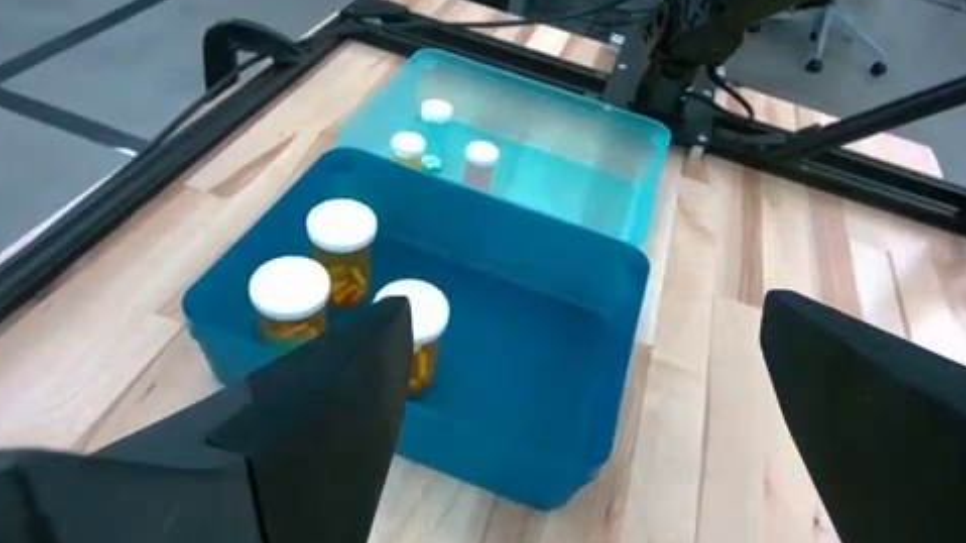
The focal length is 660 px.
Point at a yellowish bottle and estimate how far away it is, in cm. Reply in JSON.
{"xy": [341, 223], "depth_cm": 43.8}
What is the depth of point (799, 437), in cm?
9.5
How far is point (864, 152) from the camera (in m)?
0.806
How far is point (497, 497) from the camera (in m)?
0.388
